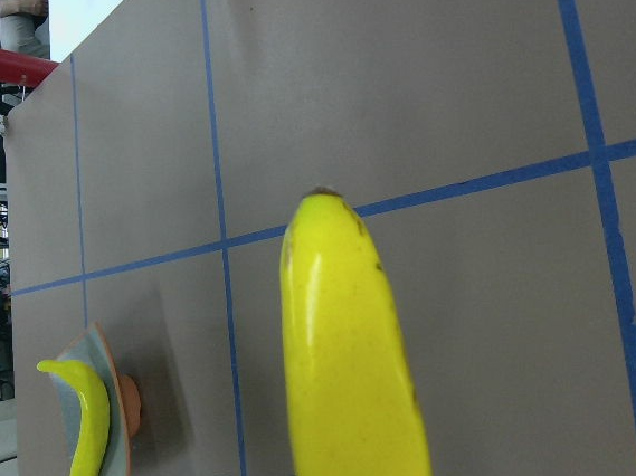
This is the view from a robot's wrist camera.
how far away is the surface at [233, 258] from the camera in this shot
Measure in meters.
I'd estimate 0.585 m.
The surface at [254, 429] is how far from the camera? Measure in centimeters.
The depth is 56.0 cm.
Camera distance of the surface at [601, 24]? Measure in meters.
Approximately 0.320 m.
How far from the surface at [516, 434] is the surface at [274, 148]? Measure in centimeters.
Approximately 34.3 cm.
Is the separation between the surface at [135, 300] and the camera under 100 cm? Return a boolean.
True
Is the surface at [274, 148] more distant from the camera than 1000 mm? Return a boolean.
False
